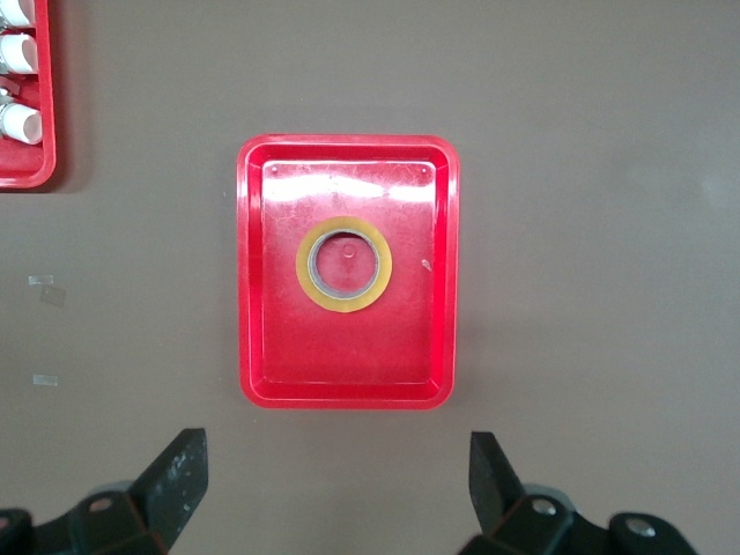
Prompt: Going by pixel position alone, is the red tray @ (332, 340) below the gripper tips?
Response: no

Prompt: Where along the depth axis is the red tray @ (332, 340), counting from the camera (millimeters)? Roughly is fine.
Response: about 575 millimetres

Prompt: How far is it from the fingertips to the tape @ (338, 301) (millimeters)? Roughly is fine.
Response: about 363 millimetres

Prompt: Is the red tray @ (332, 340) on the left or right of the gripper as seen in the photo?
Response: left

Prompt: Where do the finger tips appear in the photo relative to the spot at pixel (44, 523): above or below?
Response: above

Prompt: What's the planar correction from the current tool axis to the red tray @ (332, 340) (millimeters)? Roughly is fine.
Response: left: 37 millimetres / down: 66 millimetres

